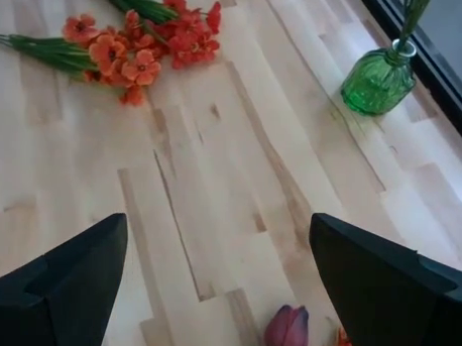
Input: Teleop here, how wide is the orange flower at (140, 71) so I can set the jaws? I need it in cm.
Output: Roughly 3.6 cm.
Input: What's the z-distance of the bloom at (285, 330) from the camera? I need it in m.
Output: Close to 0.272 m.
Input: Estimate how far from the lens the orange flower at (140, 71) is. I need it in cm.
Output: Its depth is about 35.6 cm.
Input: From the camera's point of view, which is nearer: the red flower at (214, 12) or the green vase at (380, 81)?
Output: The green vase.
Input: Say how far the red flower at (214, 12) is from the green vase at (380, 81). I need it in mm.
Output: They're about 217 mm apart.
